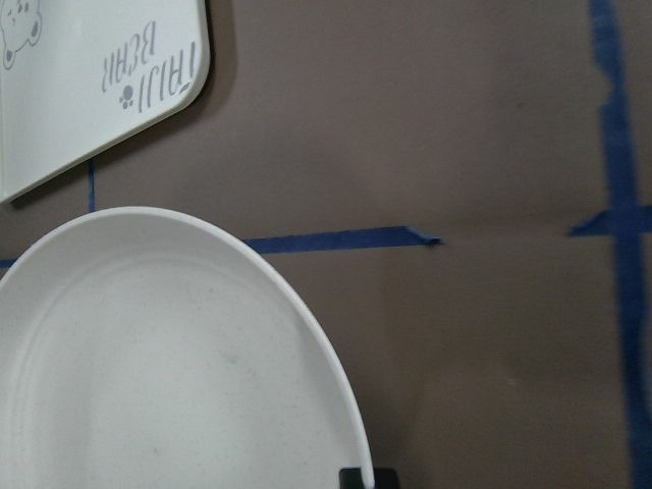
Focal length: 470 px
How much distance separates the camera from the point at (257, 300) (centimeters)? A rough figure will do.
19
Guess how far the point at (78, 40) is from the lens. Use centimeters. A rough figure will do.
42
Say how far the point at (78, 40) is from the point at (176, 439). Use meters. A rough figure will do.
0.37
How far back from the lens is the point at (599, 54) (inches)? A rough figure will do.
7
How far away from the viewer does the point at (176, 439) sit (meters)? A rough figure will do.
0.21
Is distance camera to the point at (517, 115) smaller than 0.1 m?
Nope.
